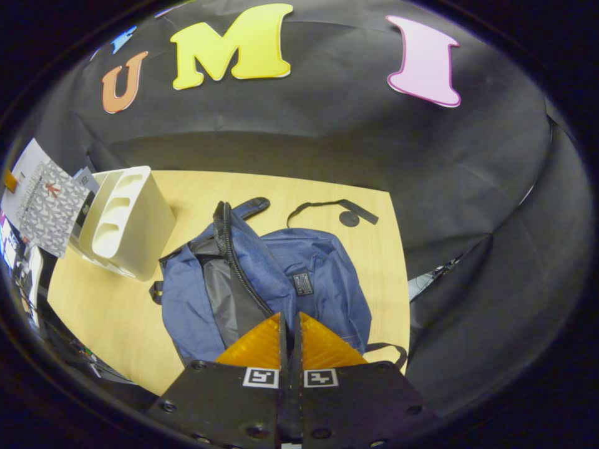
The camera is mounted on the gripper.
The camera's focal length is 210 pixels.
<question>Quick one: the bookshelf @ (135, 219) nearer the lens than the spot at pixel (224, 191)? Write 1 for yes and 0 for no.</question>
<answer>1</answer>
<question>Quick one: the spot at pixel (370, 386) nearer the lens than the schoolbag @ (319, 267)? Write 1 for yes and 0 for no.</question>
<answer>1</answer>
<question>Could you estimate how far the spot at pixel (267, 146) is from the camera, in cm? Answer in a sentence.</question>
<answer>Along the camera's viewing axis, the spot at pixel (267, 146) is 53.8 cm out.</answer>
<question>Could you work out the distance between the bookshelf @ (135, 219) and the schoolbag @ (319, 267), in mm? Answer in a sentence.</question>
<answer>The bookshelf @ (135, 219) and the schoolbag @ (319, 267) sit about 404 mm from each other.</answer>
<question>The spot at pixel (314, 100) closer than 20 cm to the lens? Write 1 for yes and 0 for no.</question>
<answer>0</answer>
